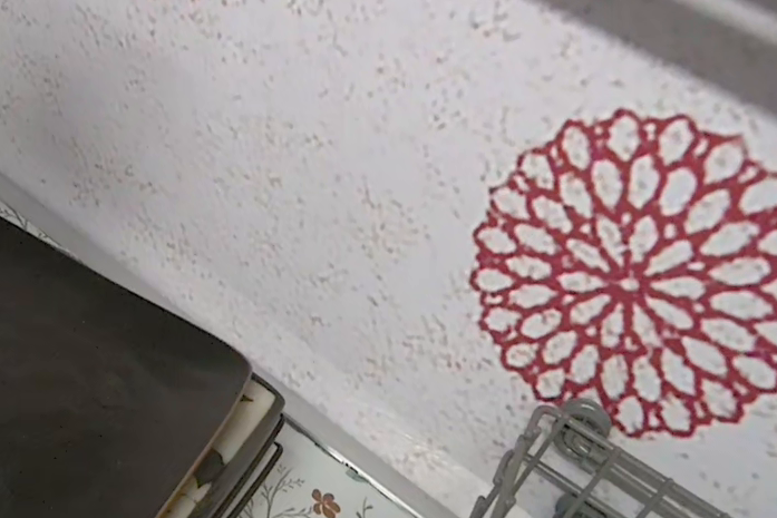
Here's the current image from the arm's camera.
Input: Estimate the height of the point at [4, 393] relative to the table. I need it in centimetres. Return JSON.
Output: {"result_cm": 5.4}
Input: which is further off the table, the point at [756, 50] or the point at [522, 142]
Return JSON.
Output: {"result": "point at [756, 50]"}
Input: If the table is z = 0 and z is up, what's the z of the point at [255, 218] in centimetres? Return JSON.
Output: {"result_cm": 7.3}
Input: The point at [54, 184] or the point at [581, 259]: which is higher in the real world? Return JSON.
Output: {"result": "point at [581, 259]"}
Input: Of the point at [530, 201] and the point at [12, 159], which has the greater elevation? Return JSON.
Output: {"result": "point at [530, 201]"}
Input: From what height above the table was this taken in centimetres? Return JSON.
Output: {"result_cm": 32.4}
